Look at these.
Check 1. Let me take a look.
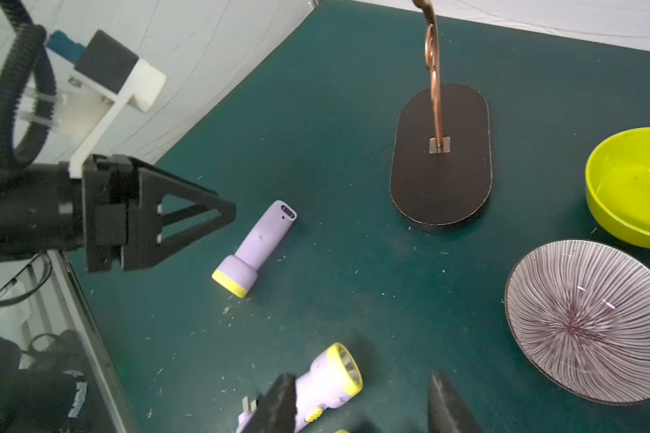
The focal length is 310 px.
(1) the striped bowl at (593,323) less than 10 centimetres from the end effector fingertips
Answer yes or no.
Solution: No
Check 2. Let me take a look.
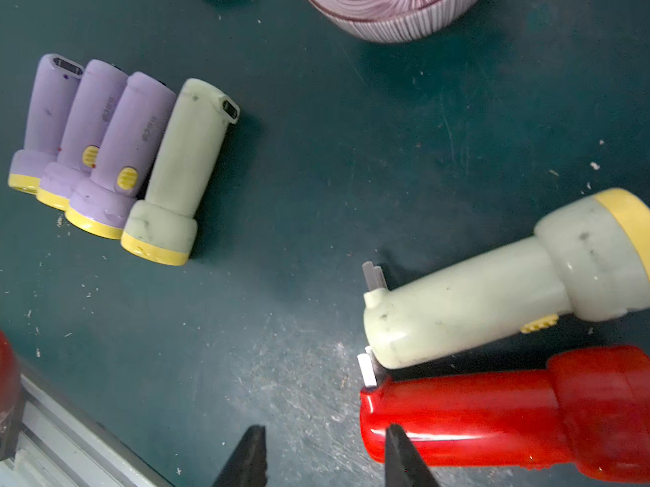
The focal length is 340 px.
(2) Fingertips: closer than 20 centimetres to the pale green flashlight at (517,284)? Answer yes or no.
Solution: Yes
